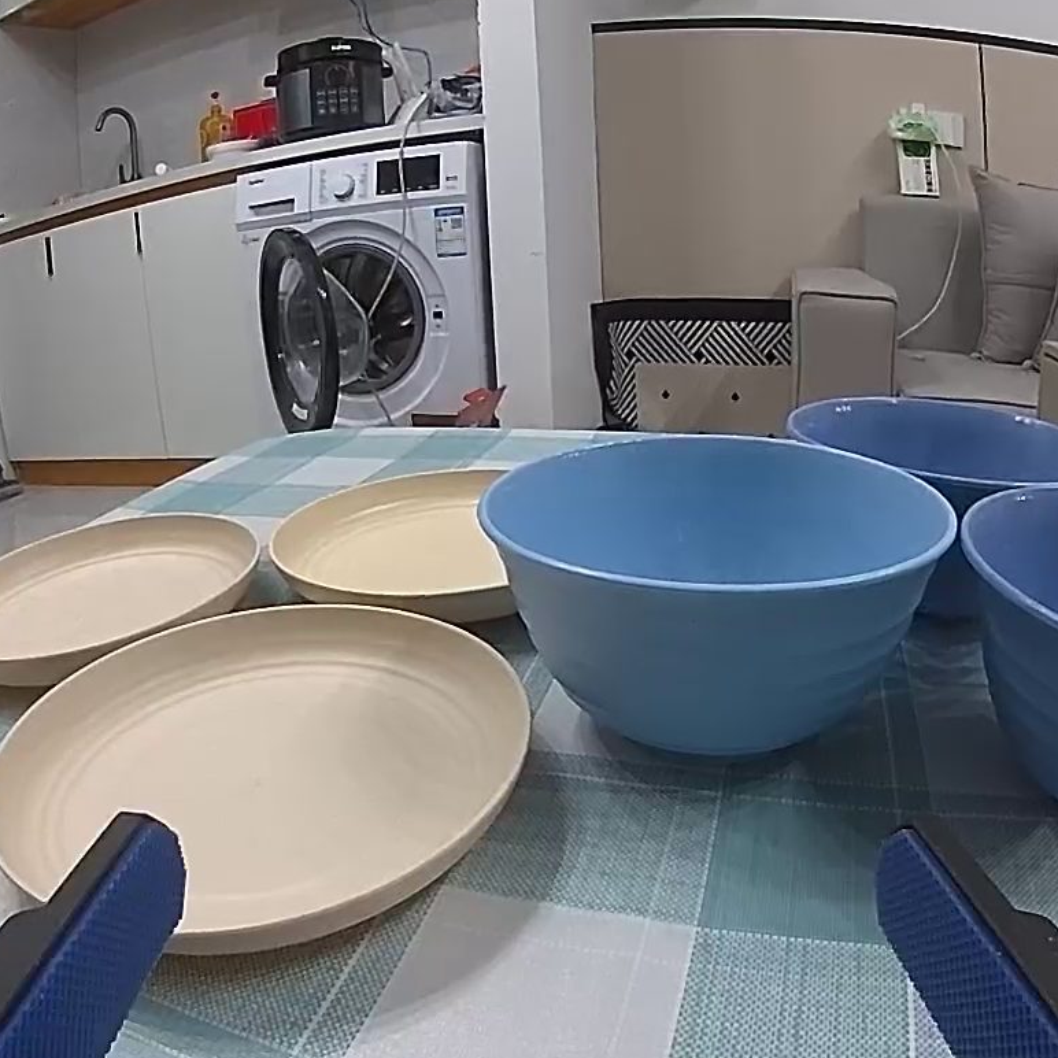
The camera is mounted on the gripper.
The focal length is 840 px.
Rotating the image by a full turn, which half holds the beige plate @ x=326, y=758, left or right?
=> left
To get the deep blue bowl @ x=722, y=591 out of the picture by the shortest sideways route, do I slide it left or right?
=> right
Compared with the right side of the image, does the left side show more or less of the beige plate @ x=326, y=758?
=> more
